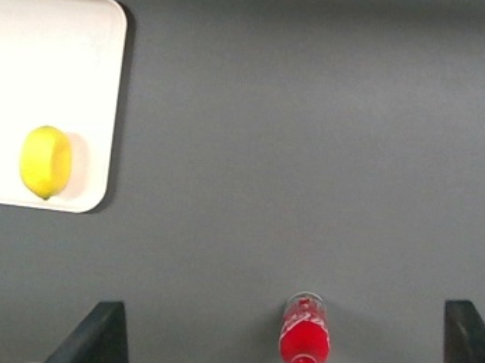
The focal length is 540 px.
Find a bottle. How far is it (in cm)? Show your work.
Pixel: (304, 345)
Edges: (279, 343), (330, 343)
Apparent size = 330 − 279 = 51 px
True size ≈ 5.1 cm
Distance = focal length × true size ÷ apparent size = 540 × 5.1 ÷ 51 = 54.0 cm
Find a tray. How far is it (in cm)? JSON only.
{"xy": [0, 62], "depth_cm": 67.5}
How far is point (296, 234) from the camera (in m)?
0.667
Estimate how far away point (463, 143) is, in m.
0.674
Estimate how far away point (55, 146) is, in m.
0.630
